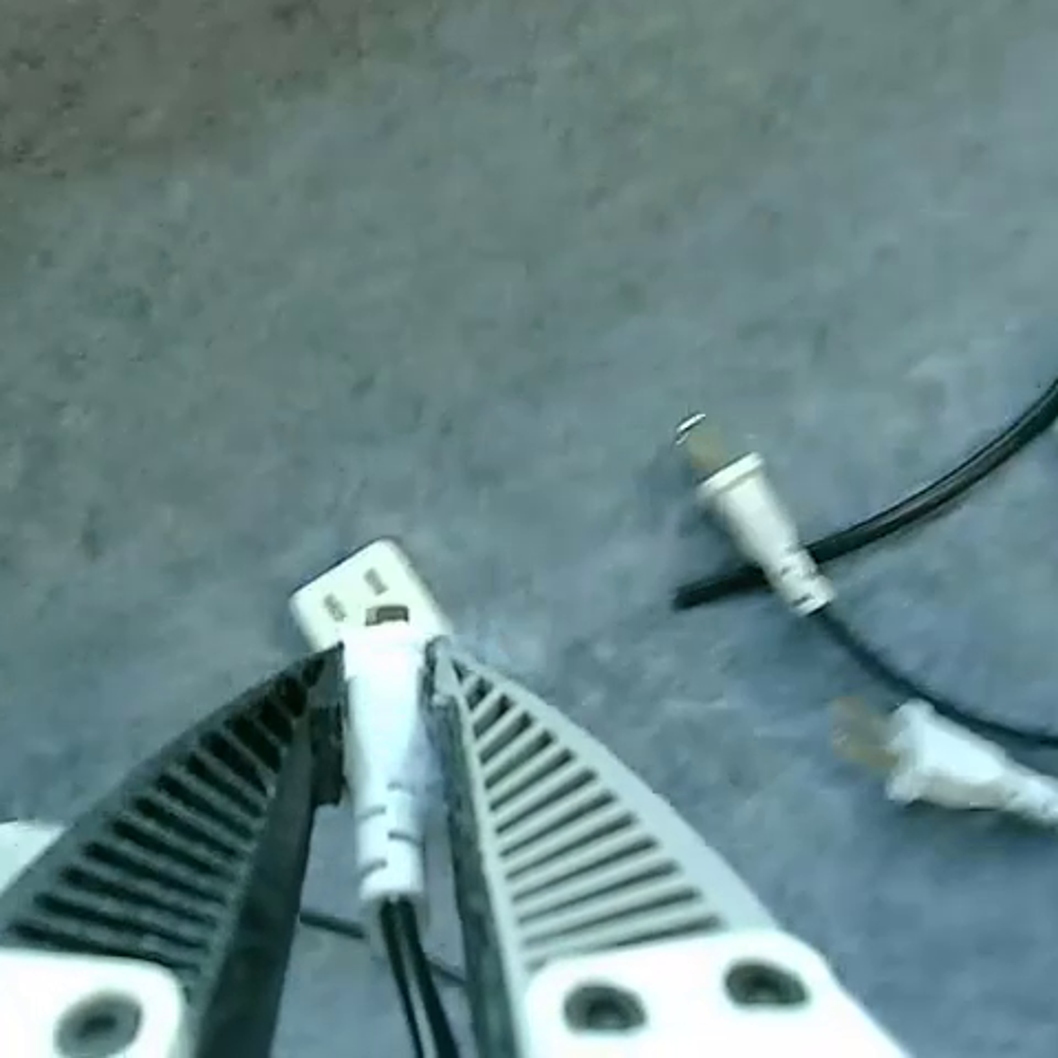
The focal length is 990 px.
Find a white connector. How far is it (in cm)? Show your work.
Position in the image: (737, 490)
Endpoints: (696, 417), (805, 613)
Apparent span = √((805 - 696)² + (613 - 417)²) = 224 px
Actual span ≈ 5.7 cm
Distance = focal length × actual span / apparent span = 990 × 5.7 / 224 = 25.2 cm
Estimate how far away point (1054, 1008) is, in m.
0.217
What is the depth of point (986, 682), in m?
0.237
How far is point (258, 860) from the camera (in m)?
0.095
